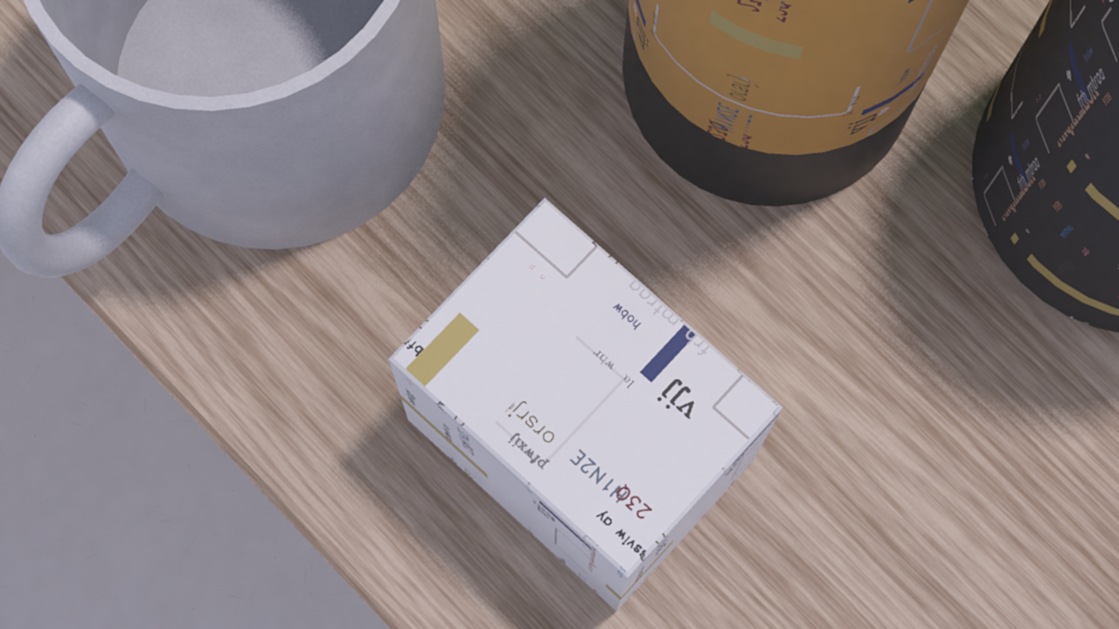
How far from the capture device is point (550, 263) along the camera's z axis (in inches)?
17.00

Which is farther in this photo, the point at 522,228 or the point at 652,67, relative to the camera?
the point at 652,67

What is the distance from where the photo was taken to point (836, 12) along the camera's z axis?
1.267 feet

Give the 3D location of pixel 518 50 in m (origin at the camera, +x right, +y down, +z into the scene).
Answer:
(-0.011, -0.068, 0.515)

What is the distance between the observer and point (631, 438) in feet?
1.385

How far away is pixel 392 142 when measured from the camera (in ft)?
1.540

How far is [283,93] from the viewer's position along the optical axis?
1.333 feet

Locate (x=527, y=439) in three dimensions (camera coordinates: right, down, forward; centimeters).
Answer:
(-0.7, 2.7, 42.2)

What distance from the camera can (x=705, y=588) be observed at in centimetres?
48.0

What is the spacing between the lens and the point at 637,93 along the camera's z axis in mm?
492

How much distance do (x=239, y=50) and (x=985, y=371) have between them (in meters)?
0.205

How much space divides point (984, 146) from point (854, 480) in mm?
88

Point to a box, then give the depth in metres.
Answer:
(581, 403), 0.424 metres

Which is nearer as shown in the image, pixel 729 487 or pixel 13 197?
pixel 13 197

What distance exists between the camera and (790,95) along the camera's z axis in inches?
16.93

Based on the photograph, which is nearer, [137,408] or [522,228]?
[522,228]

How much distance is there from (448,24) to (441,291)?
0.072m

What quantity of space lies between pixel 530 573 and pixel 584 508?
0.221 feet
